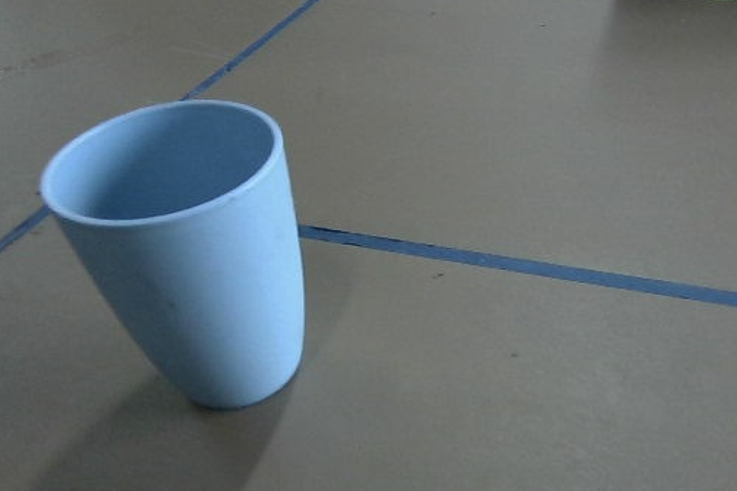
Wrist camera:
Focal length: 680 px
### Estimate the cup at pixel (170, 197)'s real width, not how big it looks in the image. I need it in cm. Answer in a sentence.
Measured across, the cup at pixel (170, 197) comes to 7.4 cm.

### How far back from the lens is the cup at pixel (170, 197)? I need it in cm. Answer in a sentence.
From the lens, the cup at pixel (170, 197) is about 27.9 cm away.

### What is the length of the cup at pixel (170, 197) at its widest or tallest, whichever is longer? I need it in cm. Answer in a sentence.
The maximum extent of the cup at pixel (170, 197) is roughly 12.2 cm.

